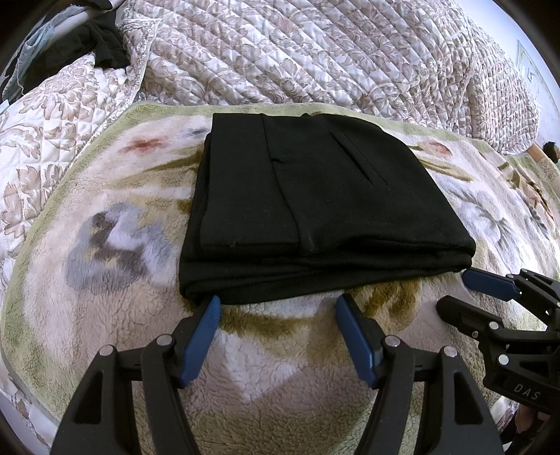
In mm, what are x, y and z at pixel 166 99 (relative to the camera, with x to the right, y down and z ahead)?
(-226, -290, 331)

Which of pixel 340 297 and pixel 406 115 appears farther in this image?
pixel 406 115

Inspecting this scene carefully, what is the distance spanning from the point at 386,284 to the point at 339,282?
0.04 m

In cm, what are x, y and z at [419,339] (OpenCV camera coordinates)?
(8.4, 5.9, 9.7)

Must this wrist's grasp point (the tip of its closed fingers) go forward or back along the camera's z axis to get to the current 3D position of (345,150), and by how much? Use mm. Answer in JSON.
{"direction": "forward", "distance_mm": 37}

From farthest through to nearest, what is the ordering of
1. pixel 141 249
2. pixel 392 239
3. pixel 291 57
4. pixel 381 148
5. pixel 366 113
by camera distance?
pixel 366 113 → pixel 291 57 → pixel 381 148 → pixel 141 249 → pixel 392 239

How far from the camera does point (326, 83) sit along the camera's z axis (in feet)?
1.12

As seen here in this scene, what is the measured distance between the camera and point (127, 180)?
170mm

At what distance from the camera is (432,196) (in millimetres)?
141

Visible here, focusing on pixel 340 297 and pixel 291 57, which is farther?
pixel 291 57

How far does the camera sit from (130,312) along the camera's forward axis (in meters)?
0.10

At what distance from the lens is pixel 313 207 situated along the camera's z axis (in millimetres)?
122

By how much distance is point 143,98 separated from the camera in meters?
0.32

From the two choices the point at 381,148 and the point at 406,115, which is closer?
the point at 381,148

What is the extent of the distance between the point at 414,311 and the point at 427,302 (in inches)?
0.58

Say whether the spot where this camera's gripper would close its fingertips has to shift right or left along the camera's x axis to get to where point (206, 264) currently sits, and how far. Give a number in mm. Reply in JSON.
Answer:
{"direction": "left", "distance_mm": 37}

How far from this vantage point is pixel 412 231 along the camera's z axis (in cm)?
10.9

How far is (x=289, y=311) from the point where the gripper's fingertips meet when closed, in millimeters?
18

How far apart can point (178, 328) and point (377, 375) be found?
0.08 m

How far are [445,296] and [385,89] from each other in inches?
17.23

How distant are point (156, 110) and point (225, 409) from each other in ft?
1.42

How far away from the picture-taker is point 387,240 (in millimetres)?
105

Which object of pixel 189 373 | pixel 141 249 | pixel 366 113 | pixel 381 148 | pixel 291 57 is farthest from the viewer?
pixel 366 113

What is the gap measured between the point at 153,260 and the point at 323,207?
0.11 m

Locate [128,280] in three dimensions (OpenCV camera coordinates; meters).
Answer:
(-0.092, 0.025, 0.110)

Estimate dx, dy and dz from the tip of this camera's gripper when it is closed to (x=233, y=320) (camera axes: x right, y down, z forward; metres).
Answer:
(-0.023, 0.008, -0.022)

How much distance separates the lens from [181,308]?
11.0 centimetres
